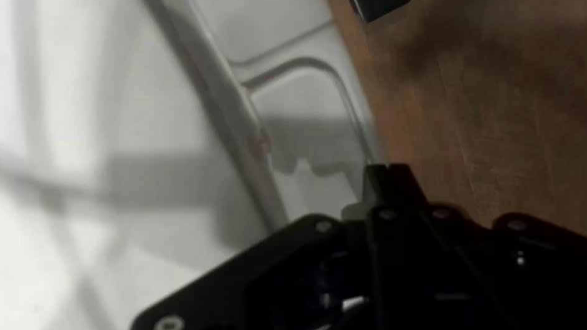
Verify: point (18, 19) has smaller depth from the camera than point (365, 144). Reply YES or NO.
YES
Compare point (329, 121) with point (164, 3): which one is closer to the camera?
point (164, 3)
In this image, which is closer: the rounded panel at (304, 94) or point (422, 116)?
the rounded panel at (304, 94)
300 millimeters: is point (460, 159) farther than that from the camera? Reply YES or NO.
YES
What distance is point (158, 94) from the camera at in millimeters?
151 millimeters
